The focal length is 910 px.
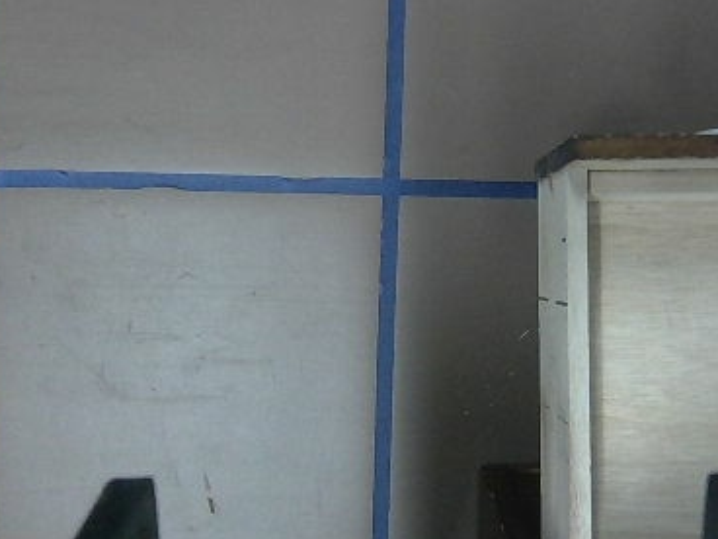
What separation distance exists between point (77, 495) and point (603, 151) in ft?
1.239

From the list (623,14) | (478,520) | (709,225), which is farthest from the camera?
(478,520)

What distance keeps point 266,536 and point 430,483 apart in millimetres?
104

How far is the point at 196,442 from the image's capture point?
1.794ft

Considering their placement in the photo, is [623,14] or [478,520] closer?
[623,14]

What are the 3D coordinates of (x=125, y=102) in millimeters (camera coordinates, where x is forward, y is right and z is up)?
(524, -134, 96)

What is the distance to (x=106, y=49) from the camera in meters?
0.521

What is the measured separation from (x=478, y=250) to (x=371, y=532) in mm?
181

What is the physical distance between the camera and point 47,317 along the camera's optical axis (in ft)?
1.768

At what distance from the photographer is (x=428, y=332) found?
0.538 m

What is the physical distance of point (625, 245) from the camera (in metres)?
0.417

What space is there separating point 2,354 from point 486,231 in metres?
0.294

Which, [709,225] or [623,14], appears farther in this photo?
[623,14]

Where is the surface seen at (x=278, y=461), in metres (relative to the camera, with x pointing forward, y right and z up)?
(0.547, -0.048, -0.115)

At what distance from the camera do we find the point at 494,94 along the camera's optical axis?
521 mm

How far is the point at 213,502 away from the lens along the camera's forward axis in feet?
1.807

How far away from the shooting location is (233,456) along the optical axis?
547 millimetres

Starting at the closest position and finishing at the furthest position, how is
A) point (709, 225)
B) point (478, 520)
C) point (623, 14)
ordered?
point (709, 225), point (623, 14), point (478, 520)

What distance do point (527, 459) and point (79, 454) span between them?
0.880 feet

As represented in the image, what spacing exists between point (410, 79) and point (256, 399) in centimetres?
20.8

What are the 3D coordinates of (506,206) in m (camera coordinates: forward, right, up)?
(0.529, 0.085, 0.037)

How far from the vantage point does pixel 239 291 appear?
1.758 ft
